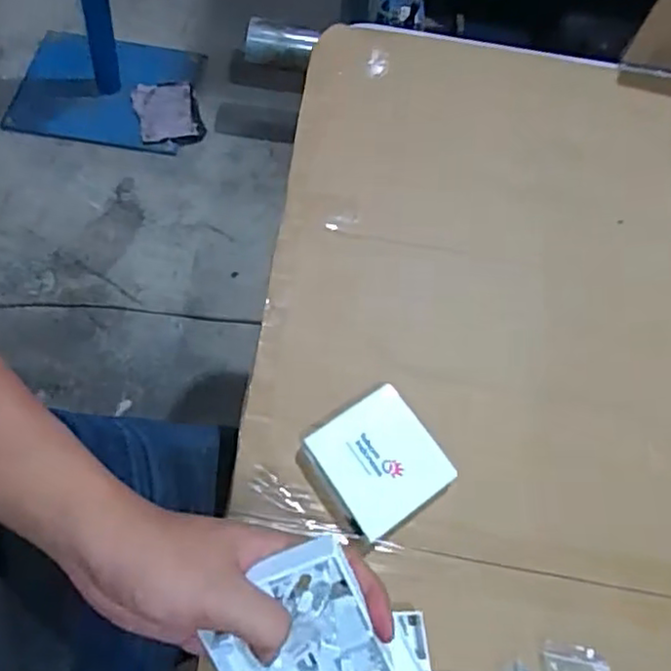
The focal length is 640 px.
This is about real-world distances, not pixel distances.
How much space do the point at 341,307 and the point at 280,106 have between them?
1.149 m

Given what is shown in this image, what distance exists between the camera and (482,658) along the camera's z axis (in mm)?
492

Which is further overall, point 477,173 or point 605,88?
point 605,88

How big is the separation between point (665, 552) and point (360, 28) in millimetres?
603

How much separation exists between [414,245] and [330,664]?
37.1cm

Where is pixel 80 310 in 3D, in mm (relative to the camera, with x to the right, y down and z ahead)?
(-536, -56, 1314)

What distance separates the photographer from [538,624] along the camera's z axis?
508mm

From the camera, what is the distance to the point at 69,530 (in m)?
0.345

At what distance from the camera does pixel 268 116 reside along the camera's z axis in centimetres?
159.1

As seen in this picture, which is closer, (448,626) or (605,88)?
(448,626)

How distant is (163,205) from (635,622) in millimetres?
1182

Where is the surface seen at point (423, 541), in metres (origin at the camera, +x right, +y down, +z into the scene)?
(0.062, 0.146, 0.523)

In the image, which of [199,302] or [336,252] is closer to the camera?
[336,252]

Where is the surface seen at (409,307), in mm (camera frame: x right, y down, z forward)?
(67, -31, 622)

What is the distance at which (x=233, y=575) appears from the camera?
0.354 meters

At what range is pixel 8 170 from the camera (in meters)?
1.438

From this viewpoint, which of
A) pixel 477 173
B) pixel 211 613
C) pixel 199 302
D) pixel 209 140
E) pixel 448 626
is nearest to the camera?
pixel 211 613

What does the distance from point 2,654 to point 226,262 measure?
1.100 m

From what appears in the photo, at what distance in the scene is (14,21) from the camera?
163.6 centimetres

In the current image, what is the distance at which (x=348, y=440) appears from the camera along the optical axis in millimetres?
521

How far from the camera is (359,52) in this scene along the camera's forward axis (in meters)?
0.715

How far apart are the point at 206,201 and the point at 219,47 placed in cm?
60.9

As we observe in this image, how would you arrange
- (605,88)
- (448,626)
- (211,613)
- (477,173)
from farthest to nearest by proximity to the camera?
(605,88) → (477,173) → (448,626) → (211,613)
